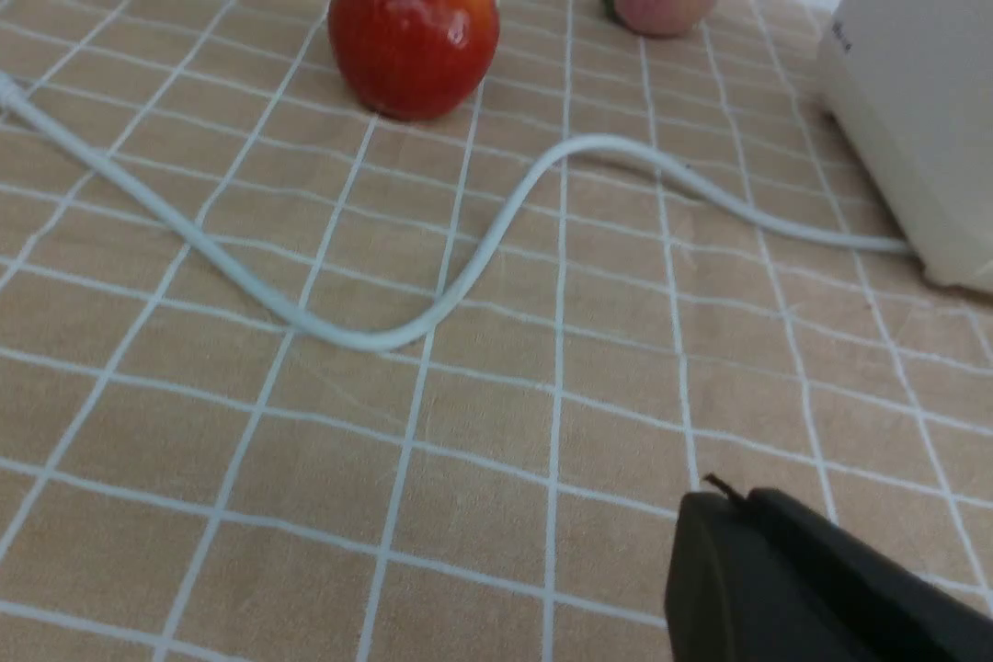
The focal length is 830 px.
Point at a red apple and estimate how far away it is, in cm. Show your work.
Pixel: (410, 44)
Endpoints: (336, 60), (490, 60)
Span in pixels = 490 - 336 = 154 px
Real span ~ 6.9 cm
Depth = focal length * real span / span in pixels = 830 * 6.9 / 154 = 37.2 cm
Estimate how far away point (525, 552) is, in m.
0.234
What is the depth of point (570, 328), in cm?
31.0
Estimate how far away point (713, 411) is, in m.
0.297
